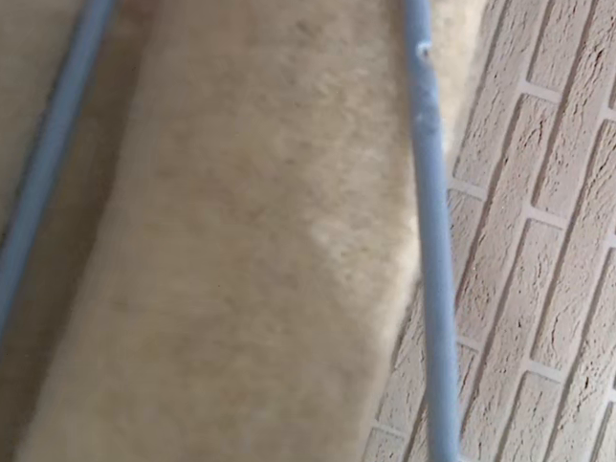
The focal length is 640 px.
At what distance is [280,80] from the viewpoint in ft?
0.339

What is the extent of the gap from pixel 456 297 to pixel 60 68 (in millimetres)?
601

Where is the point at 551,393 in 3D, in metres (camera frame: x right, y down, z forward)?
(0.257, 0.159, 0.644)

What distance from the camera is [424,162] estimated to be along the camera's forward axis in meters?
0.103

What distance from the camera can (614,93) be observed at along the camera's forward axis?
0.624m

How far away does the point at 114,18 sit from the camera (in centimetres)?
12.4

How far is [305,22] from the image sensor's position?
0.103 m

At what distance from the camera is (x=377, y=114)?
0.106 m

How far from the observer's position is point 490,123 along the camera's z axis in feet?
2.183

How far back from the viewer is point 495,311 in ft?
2.175

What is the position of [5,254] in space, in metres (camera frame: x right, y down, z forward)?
(-0.046, 0.003, 0.116)

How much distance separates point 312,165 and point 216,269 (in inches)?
0.82

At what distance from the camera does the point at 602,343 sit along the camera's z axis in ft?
2.058

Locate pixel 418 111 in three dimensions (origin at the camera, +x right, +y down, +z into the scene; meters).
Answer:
(0.019, -0.019, 0.105)
